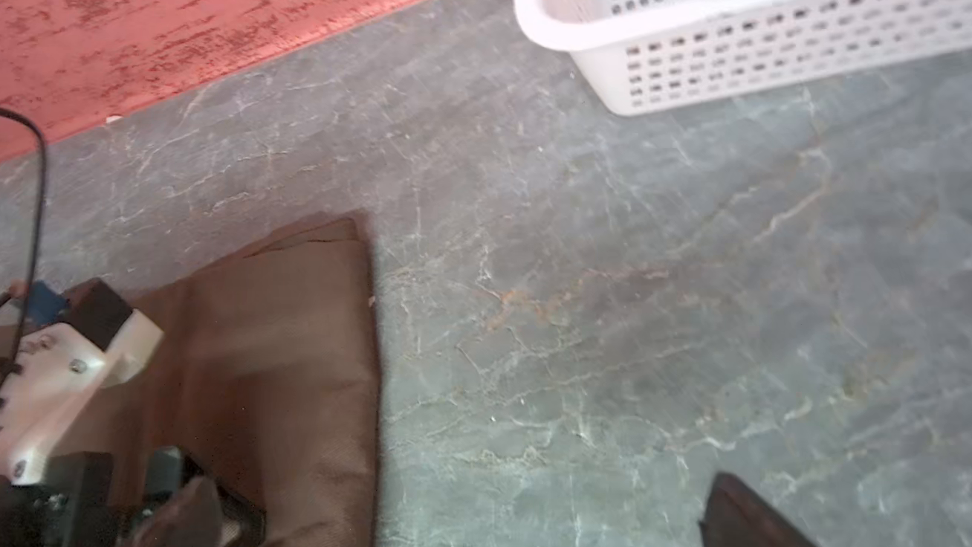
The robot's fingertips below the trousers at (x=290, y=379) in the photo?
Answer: yes
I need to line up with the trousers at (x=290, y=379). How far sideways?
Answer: left: 10.3 cm
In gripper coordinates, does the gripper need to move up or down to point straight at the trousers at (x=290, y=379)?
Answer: down
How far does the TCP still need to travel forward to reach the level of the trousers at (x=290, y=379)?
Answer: 18.8 cm
